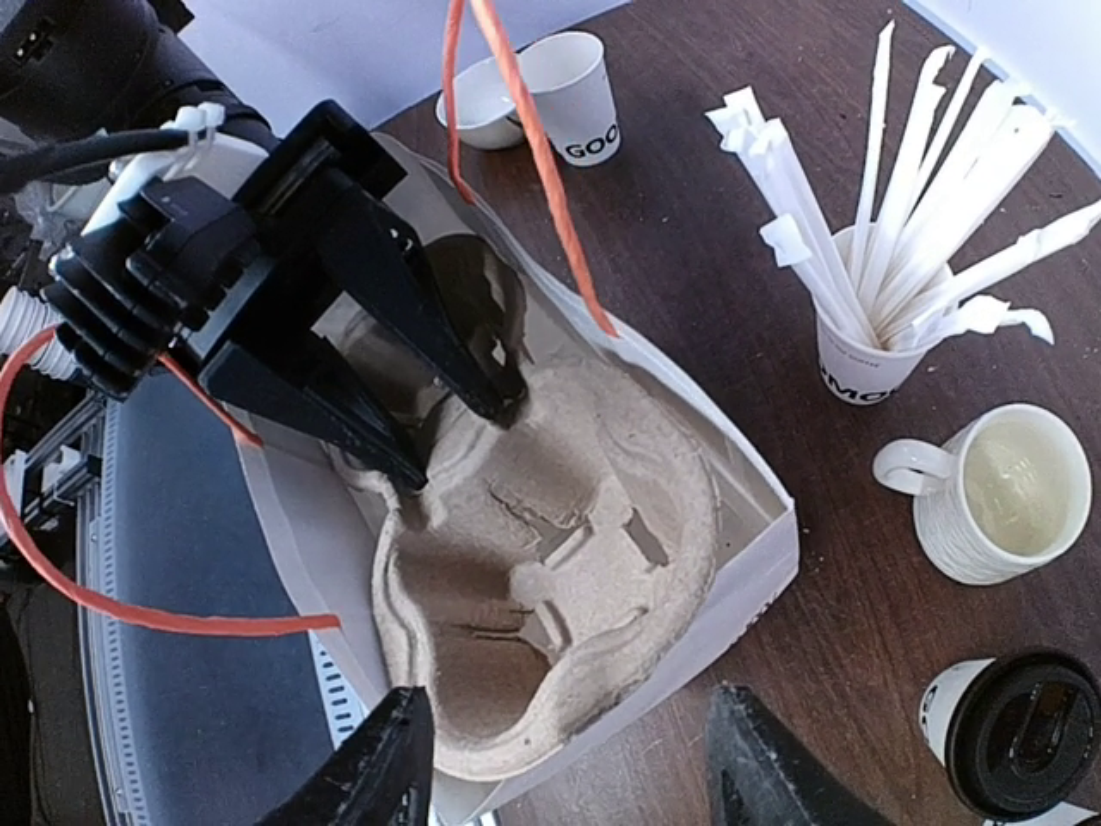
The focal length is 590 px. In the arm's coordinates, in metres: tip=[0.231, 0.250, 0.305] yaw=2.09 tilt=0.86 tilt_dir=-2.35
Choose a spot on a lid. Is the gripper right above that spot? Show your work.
Lid: at (1022, 732)
Where the gripper would land: (587, 714)
Offset right in the picture ~ 0.161 m
Offset up in the picture ~ -0.052 m
Picture right, in the arm's axes = (cos(yaw), sin(yaw)) = (cos(2.09), sin(2.09)) = (-0.496, 0.868)
Picture up, in the arm's axes = (-sin(yaw), cos(yaw)) = (-0.868, -0.496)
Move = offset right * picture right + offset up * picture up = 0.161 * (-0.496, 0.868) + (-0.052) * (-0.868, -0.496) = (-0.035, 0.166) m
Target = tip + move = (0.231, 0.250) + (-0.035, 0.166) = (0.196, 0.416) m
Distance to move = sqrt((-0.035)**2 + 0.166**2) = 0.170 m
Lined up (within 0.02 m)? 0.170 >= 0.02, so no
